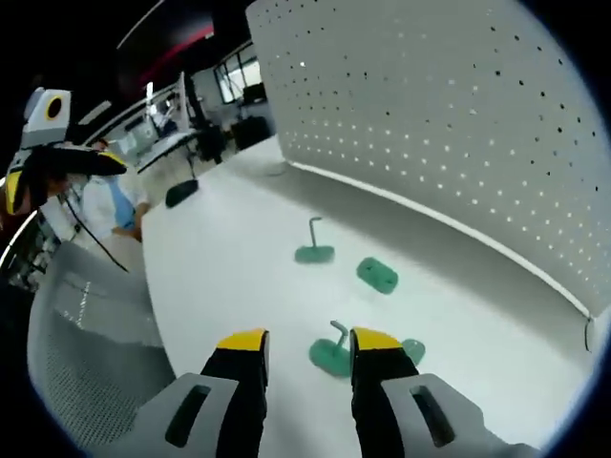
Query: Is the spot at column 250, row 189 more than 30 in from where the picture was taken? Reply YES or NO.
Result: NO
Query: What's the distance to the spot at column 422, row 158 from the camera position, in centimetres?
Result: 20.4 cm
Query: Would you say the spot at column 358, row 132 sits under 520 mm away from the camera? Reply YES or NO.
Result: YES
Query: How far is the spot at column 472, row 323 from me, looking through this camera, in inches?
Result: 5.2 in
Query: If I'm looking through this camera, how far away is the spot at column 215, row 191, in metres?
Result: 0.408 m
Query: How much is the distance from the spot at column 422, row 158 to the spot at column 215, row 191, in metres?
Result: 0.401 m
